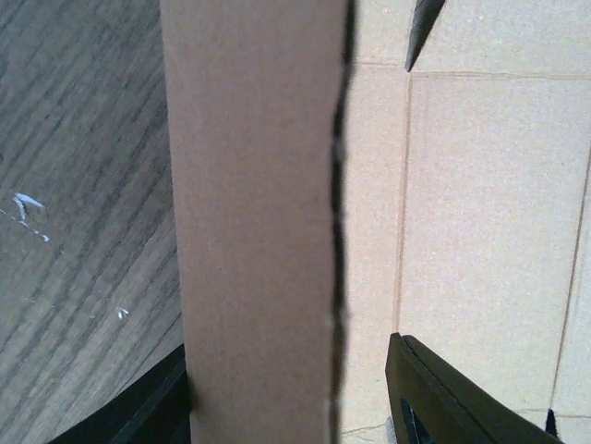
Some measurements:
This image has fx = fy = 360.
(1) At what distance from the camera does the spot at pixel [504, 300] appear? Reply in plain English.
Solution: Depth: 17.7 centimetres.
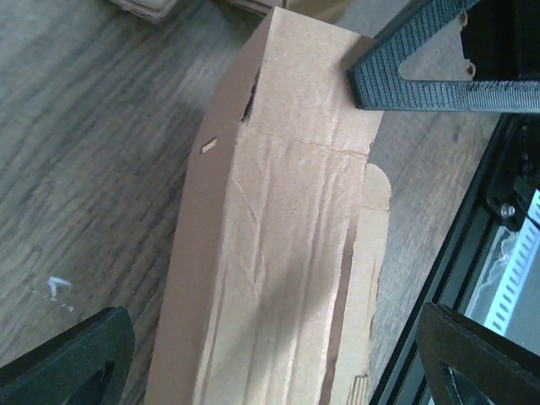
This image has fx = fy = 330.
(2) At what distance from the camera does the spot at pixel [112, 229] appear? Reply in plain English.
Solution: Depth: 20.6 centimetres.
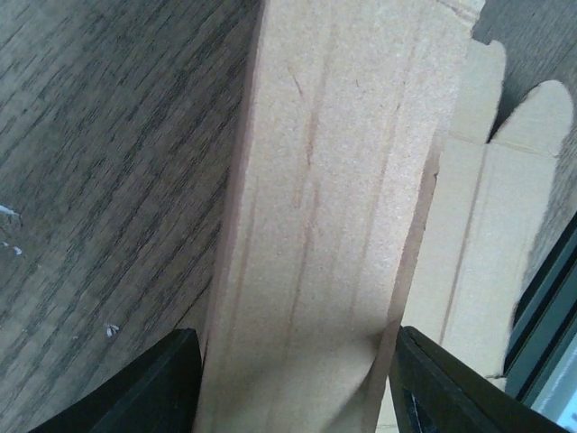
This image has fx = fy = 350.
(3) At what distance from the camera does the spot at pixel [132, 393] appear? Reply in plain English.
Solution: Depth: 6.0 centimetres.
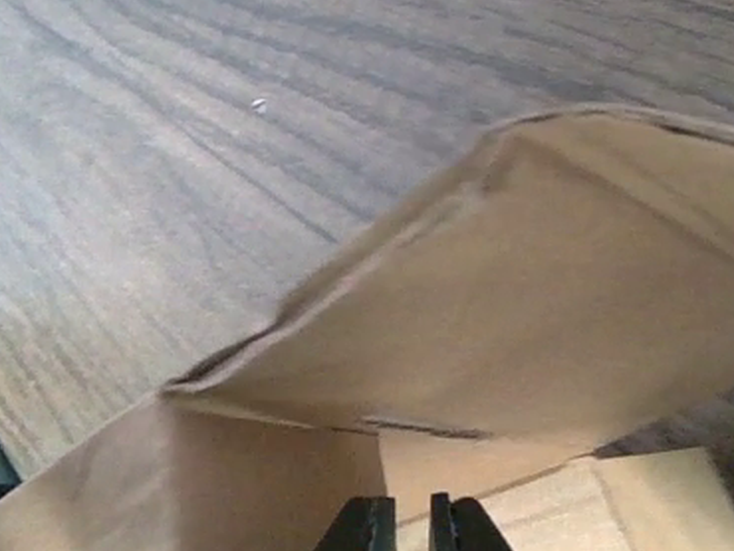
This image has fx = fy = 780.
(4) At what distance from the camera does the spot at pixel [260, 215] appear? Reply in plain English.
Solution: Depth: 23.2 centimetres.
